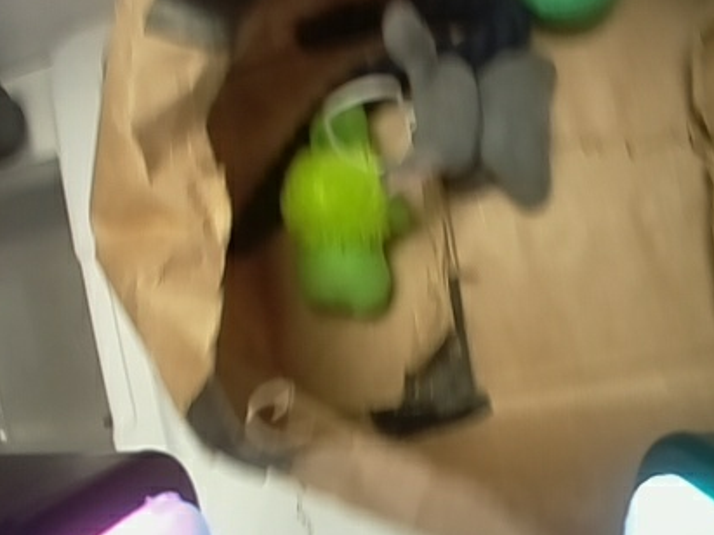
> Give the depth of pixel (483, 311) relative to the camera. Answer in centimetres. Leave out the unit.
22.9
> Find the distance between the lime-green fuzzy plush animal at (337, 219) and the camera. Answer in centimetres. Leave out the unit.
20.2
> what is distance of pixel (339, 490) to the camera
Answer in centimetres. Leave out the unit.
12.2
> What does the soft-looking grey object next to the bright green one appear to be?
A grey plush toy
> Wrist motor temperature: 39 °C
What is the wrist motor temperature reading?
39 °C
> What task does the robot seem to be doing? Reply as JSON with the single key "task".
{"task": "reaching into a brown container to pick up items"}
> Is pixel (257, 96) at a shallower depth than pixel (344, 436)? Answer yes or no.
No
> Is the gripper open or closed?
Open
